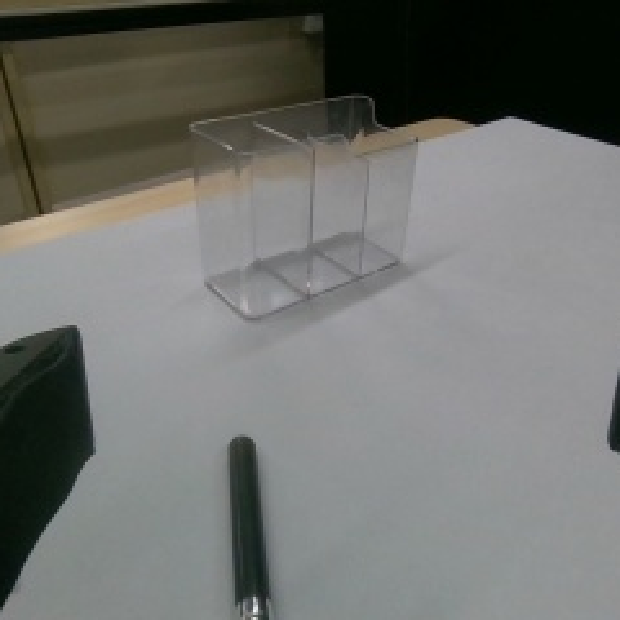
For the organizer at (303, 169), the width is 131 millimeters.
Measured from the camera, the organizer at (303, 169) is 294 millimeters away.
